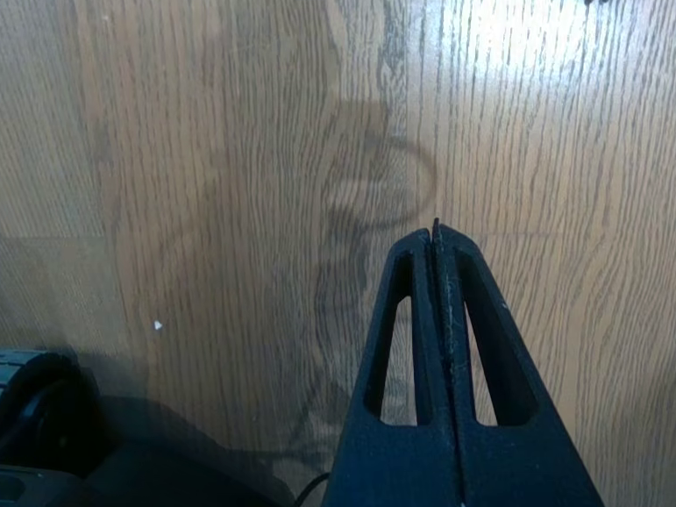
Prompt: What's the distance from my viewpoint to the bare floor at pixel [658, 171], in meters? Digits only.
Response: 0.421

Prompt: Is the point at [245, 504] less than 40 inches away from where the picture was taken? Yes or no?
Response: Yes.

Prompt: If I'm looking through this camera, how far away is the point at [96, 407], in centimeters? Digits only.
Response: 55.5

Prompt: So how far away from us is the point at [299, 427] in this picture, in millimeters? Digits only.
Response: 538

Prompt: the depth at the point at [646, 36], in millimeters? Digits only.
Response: 391

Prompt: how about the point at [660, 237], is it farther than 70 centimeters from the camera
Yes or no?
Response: No.

